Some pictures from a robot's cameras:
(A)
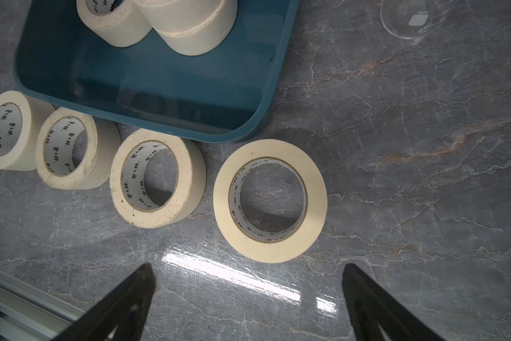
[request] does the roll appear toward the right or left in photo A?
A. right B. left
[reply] B
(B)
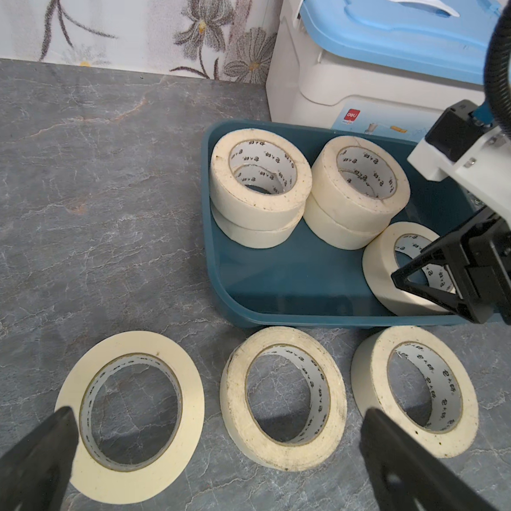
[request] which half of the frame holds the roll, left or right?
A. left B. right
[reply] A
